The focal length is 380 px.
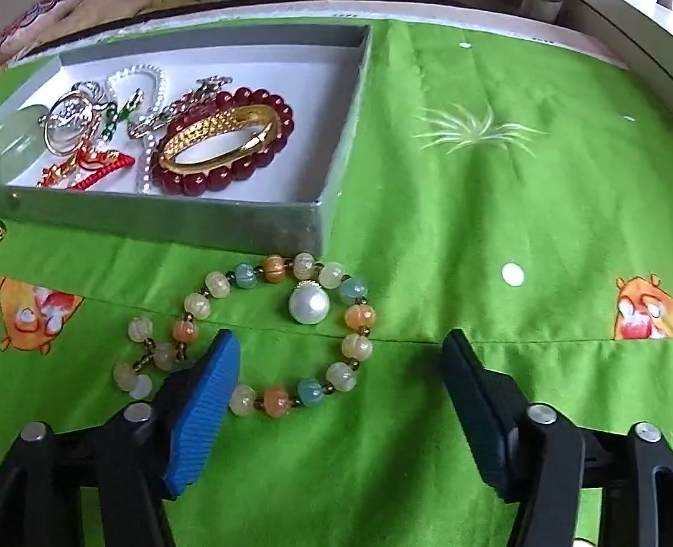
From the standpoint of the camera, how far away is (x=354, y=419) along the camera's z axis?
117 millimetres

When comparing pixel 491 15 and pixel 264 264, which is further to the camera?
pixel 491 15

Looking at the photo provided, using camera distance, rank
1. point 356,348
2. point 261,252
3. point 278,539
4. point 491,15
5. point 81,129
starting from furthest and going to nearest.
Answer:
point 491,15
point 81,129
point 261,252
point 356,348
point 278,539

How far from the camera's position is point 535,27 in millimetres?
318

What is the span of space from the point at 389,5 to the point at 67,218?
363mm

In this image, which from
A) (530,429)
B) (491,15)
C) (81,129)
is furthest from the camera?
(491,15)

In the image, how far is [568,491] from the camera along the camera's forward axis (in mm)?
52

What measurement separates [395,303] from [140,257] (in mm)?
110

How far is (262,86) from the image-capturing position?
0.224 m

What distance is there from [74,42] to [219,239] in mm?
432

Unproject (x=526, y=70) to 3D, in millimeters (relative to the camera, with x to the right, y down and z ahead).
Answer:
(152, -159, 247)

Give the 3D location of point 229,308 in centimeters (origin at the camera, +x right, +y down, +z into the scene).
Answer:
(-4.0, 1.3, 14.1)

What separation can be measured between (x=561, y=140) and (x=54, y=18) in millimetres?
1121

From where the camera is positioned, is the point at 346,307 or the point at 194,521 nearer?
the point at 194,521

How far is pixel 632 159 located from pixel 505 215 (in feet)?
0.421

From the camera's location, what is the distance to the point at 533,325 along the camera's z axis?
0.130 metres

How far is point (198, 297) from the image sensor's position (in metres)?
0.137

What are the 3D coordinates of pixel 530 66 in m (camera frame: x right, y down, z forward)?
(0.159, -0.167, 0.252)

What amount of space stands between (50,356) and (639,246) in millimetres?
278

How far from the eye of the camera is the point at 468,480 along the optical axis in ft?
0.337

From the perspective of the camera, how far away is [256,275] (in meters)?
0.145

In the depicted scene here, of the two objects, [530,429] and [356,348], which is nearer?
[530,429]

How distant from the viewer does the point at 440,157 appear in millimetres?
184
